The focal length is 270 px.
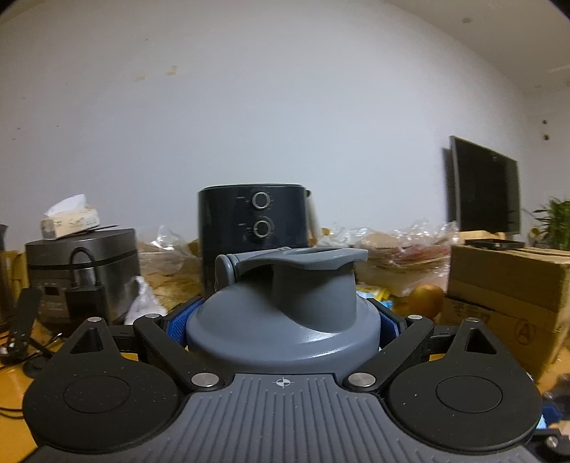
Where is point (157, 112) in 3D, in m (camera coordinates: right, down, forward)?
(-0.474, -0.491, 0.845)

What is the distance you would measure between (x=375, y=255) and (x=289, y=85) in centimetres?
81.6

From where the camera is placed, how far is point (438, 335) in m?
0.09

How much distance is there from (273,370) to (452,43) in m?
2.32

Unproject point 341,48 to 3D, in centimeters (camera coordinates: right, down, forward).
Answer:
(28.8, -94.2, 102.3)

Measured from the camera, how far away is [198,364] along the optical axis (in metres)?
0.07

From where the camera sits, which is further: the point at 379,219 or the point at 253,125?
the point at 379,219

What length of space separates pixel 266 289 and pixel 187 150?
936 mm

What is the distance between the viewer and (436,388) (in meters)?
0.05

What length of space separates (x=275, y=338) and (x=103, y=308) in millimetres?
388

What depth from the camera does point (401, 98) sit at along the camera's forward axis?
1138mm

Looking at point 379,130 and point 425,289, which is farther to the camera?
point 379,130

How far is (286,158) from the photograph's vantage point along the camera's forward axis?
1003mm

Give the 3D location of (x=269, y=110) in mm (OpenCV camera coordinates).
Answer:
(-49, -518, 966)

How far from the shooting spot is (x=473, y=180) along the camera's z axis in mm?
1214

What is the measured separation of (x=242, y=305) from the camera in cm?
9.6

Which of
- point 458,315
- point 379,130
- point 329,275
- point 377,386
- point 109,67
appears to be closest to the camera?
point 377,386

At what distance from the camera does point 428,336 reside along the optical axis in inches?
3.32

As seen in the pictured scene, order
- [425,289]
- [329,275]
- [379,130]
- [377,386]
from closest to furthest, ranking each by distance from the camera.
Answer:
[377,386] → [329,275] → [425,289] → [379,130]

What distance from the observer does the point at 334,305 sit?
0.09 meters

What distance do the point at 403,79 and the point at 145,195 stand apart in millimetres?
1380

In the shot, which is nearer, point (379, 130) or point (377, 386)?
point (377, 386)

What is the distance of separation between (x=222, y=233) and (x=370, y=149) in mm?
873
